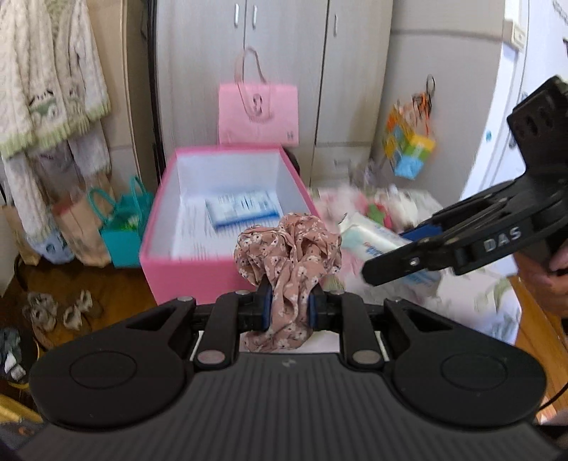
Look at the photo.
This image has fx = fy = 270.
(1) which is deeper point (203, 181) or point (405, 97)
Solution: Point (405, 97).
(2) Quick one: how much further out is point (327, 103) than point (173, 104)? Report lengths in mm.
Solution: Roughly 203 millimetres.
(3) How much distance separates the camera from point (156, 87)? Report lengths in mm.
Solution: Roughly 883 millimetres.
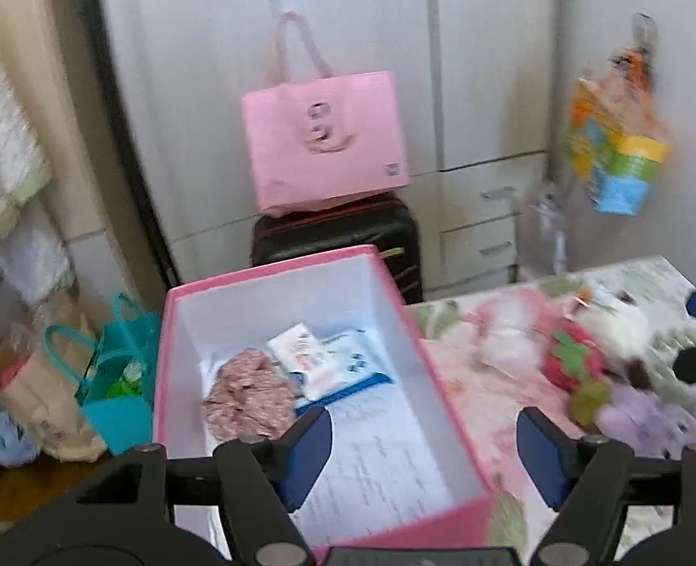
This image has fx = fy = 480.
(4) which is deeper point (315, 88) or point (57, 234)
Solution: Point (57, 234).
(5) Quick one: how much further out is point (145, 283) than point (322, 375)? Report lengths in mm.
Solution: Roughly 886 millimetres.
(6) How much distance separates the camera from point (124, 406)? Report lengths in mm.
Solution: Roughly 897 millimetres.
